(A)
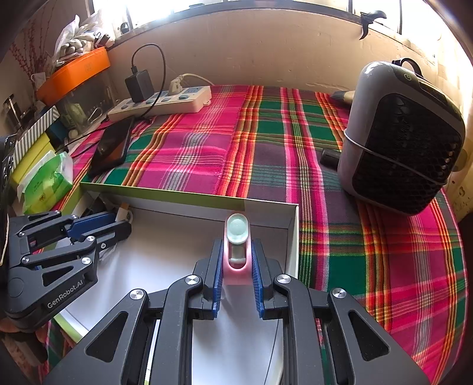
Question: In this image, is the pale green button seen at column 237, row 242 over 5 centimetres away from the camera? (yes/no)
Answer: yes

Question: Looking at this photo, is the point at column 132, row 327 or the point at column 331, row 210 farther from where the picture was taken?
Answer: point at column 331, row 210

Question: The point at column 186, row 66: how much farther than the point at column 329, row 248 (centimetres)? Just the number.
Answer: 23.1

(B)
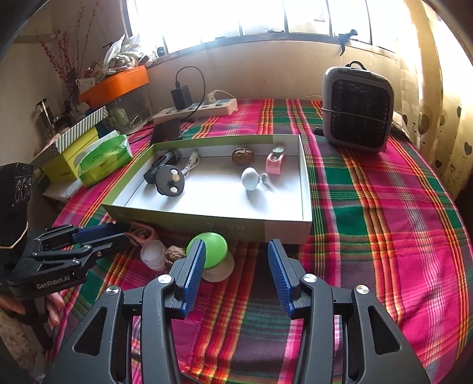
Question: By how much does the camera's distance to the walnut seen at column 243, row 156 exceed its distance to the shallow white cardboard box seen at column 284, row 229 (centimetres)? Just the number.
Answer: 9.3

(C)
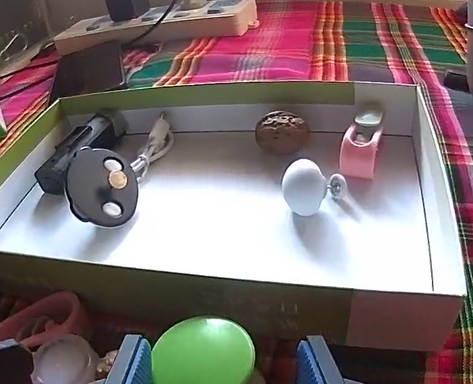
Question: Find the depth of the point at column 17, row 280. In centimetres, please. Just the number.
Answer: 17.2

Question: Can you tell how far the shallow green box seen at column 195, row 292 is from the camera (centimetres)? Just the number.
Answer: 14.1

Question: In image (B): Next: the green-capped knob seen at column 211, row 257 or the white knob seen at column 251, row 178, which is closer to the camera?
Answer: green-capped knob

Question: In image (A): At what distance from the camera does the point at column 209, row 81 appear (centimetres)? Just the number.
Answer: 38.8

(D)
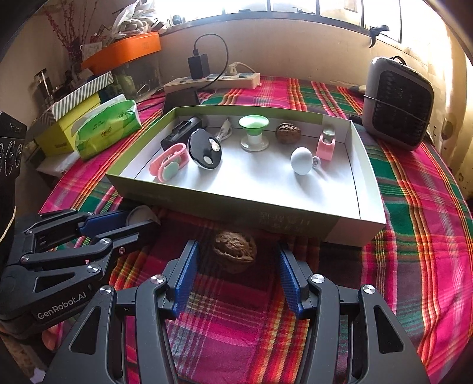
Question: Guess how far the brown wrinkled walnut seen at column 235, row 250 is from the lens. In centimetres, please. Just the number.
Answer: 10.3

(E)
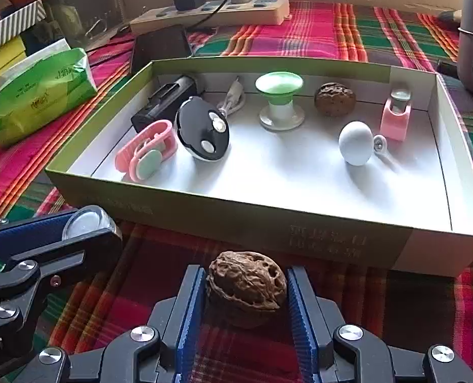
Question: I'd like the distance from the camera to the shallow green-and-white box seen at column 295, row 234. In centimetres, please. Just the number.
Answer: 13.3

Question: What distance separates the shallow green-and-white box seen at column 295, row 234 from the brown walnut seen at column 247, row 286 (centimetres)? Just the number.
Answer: 4.0

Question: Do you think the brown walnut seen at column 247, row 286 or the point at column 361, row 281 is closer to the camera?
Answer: brown walnut seen at column 247, row 286

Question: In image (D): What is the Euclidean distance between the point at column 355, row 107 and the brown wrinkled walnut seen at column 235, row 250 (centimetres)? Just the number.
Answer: 39.1

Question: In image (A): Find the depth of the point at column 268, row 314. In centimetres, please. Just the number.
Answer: 6.5

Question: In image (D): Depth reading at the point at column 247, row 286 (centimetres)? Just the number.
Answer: 11.1

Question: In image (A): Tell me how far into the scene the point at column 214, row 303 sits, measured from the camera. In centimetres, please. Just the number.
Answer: 7.0

